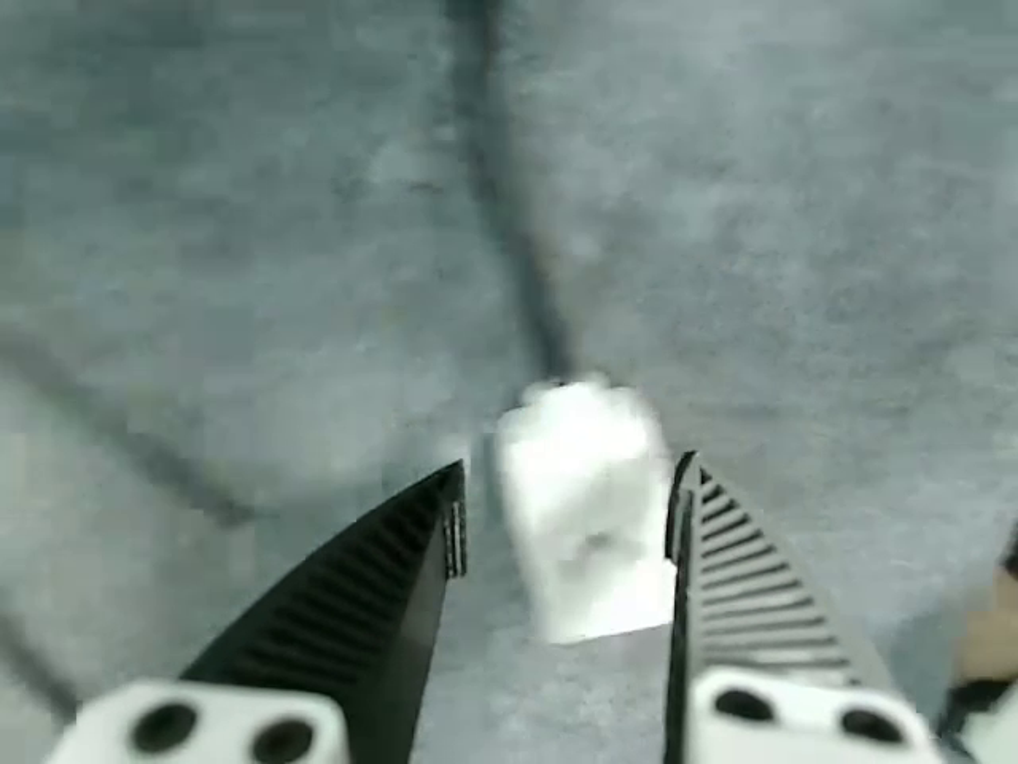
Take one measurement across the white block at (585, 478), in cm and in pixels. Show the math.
Actual size ≈ 5.3 cm
Edges: (566, 382), (616, 635)
Size in the image = √((616 - 566)² + (635 - 382)²) = 258 px
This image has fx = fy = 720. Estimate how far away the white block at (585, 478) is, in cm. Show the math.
Depth = focal length × actual size / size in the image = 720 × 5.3 / 258 = 14.8 cm
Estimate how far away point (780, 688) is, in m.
0.076
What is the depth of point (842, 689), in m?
0.075
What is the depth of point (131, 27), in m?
0.115
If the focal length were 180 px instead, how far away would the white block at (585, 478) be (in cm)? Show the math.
Depth = focal length × actual size / size in the image = 180 × 5.3 / 258 = 3.7 cm
